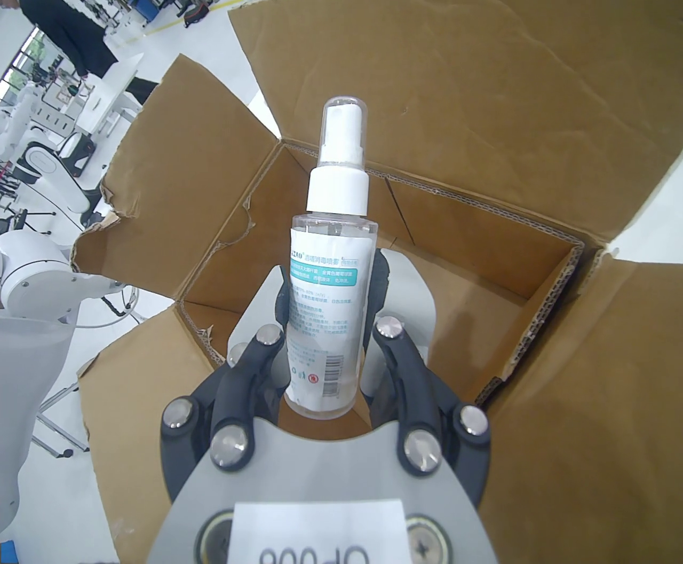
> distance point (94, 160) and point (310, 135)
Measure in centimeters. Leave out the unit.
458.5
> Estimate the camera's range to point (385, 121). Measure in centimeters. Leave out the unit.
18.9
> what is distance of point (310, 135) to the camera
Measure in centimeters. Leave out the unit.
26.5
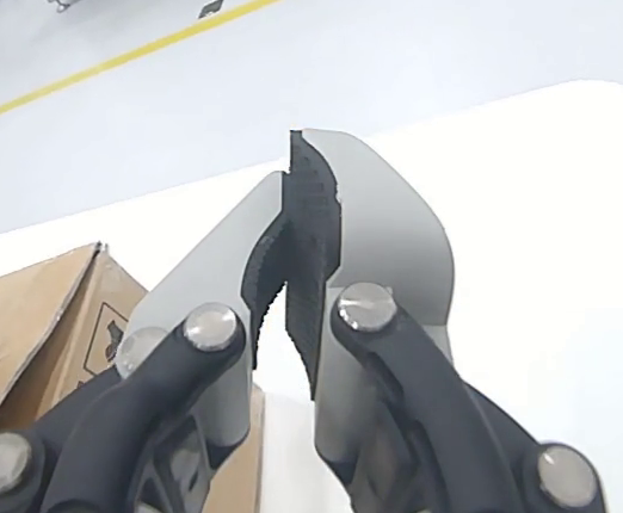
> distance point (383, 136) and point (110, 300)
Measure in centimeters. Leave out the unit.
28.6
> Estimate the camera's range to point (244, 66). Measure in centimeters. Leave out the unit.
199.0
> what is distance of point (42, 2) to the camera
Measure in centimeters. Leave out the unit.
384.6
